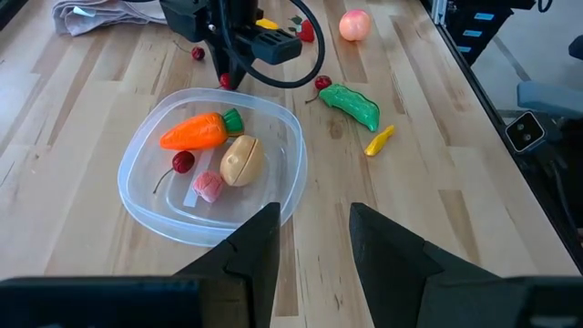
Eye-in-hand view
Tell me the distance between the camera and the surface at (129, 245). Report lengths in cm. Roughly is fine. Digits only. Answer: 27
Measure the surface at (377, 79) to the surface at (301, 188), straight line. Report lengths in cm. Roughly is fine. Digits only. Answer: 24
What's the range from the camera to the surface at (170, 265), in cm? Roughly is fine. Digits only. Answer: 26
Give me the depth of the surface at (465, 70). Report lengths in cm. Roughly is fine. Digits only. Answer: 50
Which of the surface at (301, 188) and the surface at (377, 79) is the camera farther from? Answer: surface at (377, 79)
